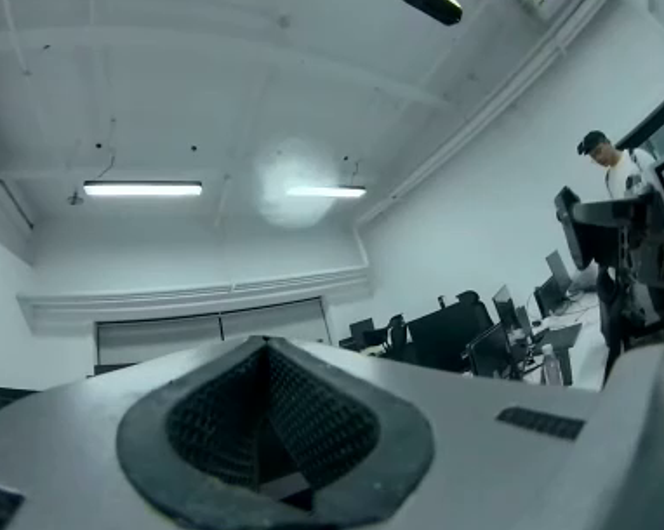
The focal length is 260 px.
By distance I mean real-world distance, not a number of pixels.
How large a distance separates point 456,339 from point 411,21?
284.3 centimetres

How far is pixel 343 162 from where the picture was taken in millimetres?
3798

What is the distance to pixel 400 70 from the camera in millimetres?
2534

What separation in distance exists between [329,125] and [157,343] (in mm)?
3908

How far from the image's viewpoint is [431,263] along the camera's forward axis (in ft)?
13.745

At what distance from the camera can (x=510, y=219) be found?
3.198m

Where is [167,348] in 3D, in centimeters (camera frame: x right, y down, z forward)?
(-233.1, 134.1, 338.4)

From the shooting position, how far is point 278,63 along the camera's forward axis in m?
1.827

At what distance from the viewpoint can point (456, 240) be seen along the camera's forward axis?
3834 millimetres

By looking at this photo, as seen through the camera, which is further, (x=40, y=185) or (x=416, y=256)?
(x=416, y=256)

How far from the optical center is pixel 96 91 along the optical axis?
1.383 metres

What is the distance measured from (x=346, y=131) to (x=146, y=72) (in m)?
2.477

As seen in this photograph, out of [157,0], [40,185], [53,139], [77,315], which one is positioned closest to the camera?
[157,0]

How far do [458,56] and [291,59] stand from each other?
7.101 ft

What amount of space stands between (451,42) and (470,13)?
0.406m

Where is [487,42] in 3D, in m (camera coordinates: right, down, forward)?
(2.116, -2.564, 2.420)

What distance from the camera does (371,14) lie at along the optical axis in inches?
70.88

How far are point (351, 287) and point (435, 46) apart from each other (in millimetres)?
4122

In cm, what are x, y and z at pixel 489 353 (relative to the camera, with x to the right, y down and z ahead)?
(86.2, 49.9, 140.1)

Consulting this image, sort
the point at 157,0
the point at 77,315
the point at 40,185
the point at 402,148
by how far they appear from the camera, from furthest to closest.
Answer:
the point at 402,148
the point at 77,315
the point at 40,185
the point at 157,0

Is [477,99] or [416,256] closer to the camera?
[477,99]

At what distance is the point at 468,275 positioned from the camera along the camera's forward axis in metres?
3.756

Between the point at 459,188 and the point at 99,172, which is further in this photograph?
the point at 459,188
